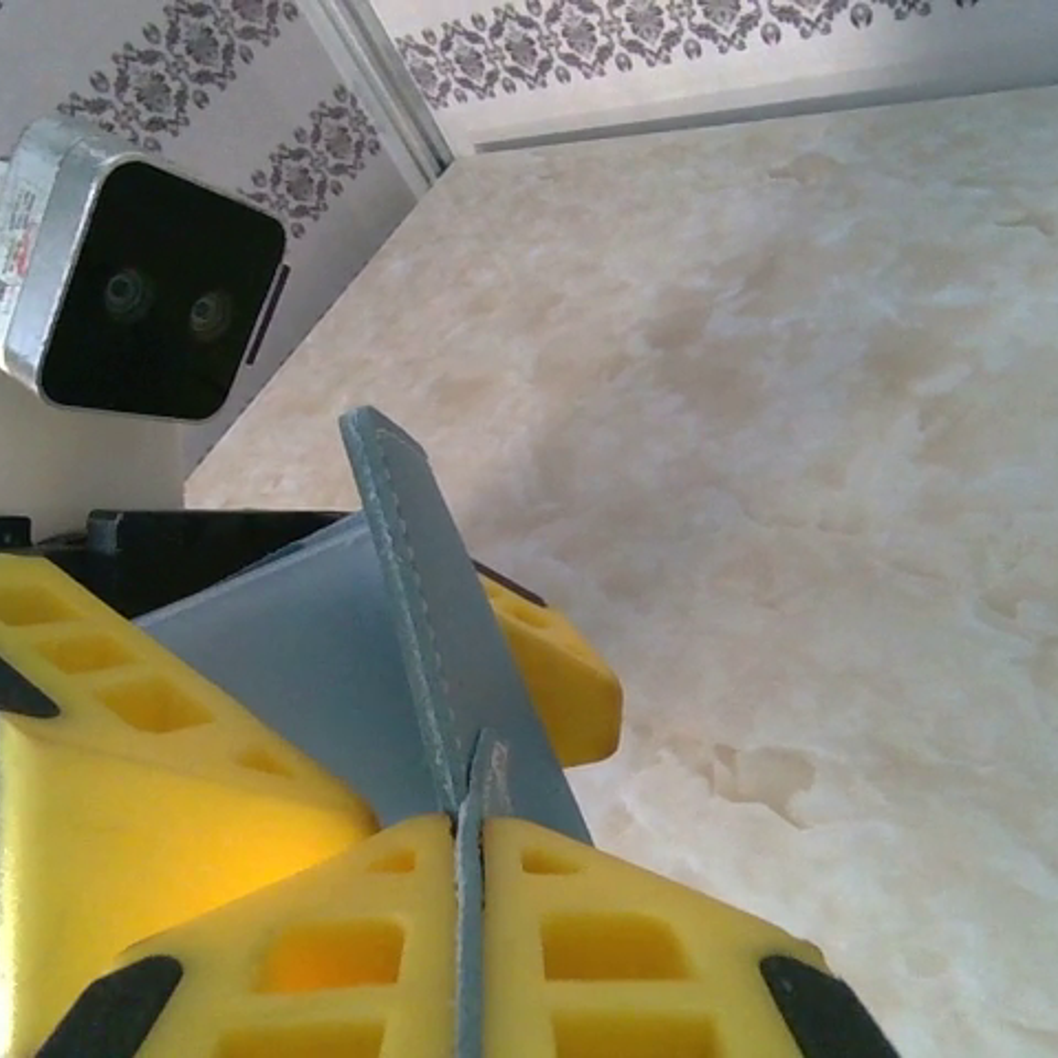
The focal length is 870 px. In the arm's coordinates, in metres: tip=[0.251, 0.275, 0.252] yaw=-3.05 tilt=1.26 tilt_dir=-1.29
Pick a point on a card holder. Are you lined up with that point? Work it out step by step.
Card holder: at (415, 596)
Spot straight below the gripper: below the image
Offset right in the image ≈ 0.001 m
Offset up in the image ≈ 0.029 m
Image right, in the arm's axes = (cos(yaw), sin(yaw)) = (cos(-3.05), sin(-3.05)) = (-0.996, -0.091)
Image up, in the arm's axes = (-sin(yaw), cos(yaw)) = (0.091, -0.996)
Move = offset right × image right + offset up × image up = 0.001 × (-0.996, -0.091) + 0.029 × (0.091, -0.996) = (0.002, -0.029) m
New position = tip + move = (0.251, 0.275) + (0.002, -0.029) = (0.253, 0.246) m
Length of the move = √(0.002² + (-0.029)²) = 0.029 m
Lined up (within 0.02 m)? 0.029 ≥ 0.02, so no
